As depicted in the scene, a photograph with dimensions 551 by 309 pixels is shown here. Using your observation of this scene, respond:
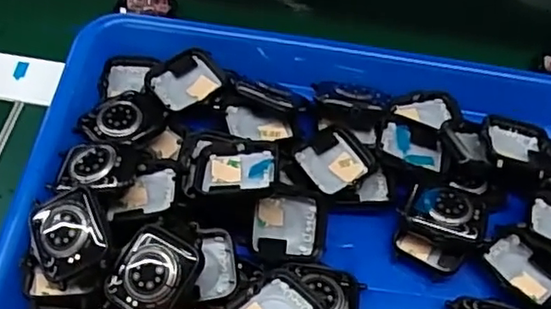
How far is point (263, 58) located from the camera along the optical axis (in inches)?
15.51

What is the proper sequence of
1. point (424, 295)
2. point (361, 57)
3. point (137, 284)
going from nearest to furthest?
point (137, 284)
point (424, 295)
point (361, 57)

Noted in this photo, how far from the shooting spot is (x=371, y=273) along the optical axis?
30.7cm

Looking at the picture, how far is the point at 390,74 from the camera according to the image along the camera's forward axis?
1.307ft

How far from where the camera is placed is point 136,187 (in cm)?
29.7

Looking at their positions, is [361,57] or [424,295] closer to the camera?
[424,295]

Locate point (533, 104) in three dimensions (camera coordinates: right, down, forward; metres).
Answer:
(0.160, -0.030, 0.388)

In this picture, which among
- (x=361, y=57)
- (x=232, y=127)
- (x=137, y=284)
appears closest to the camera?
(x=137, y=284)

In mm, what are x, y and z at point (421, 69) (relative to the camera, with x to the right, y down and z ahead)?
(93, -54, 397)

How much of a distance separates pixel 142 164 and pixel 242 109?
0.08 m

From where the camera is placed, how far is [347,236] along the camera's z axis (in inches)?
12.50

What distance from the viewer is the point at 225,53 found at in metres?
0.39

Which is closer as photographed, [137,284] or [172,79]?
[137,284]

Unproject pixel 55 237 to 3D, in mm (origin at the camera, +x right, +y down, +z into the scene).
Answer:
(-100, 38, 263)

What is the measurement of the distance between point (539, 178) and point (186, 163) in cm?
18.9

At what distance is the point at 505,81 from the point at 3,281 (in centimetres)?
31.5

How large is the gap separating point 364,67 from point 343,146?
80 millimetres

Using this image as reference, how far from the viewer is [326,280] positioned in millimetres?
292

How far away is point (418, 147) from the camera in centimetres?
35.3

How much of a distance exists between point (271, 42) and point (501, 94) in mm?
150

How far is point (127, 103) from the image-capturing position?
0.33 m

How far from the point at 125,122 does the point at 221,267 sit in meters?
0.10
